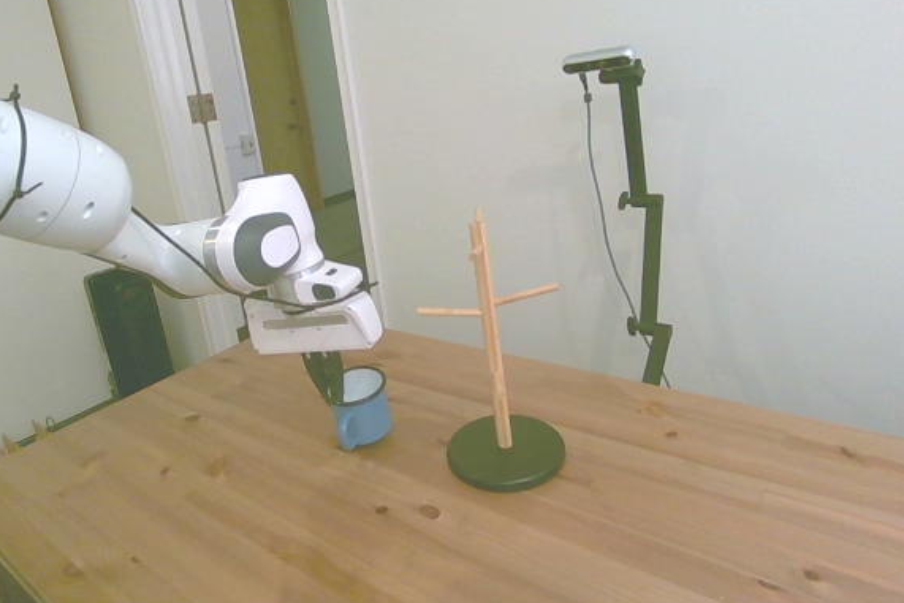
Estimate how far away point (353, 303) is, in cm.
81.2
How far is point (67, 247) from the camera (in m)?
0.565
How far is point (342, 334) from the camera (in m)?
0.841
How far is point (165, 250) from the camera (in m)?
0.757
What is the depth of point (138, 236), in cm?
72.0
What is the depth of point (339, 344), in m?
0.848
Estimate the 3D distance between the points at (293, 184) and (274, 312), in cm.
18.6
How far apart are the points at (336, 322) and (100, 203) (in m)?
0.370
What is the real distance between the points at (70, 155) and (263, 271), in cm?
25.9
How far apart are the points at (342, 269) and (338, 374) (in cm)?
15.6
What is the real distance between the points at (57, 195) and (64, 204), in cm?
1.1
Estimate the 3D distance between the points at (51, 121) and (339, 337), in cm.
44.5
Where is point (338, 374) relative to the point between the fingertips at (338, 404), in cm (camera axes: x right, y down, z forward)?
0.2, -4.8, -2.3
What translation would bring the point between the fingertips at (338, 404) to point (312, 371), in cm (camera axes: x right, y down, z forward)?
-3.4, -5.2, -1.8
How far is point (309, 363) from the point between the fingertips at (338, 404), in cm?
7.7
